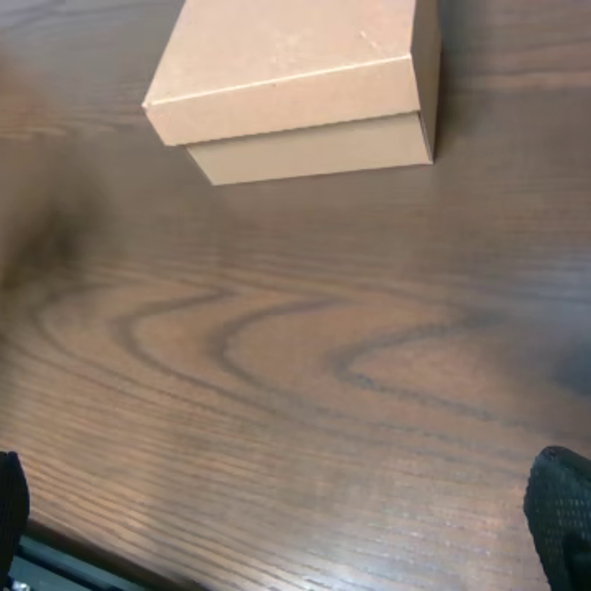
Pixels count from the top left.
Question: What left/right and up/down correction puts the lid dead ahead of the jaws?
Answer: 0.9 cm right and 6.3 cm up to line up with the lid.

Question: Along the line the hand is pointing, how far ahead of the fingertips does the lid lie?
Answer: 30.5 cm.

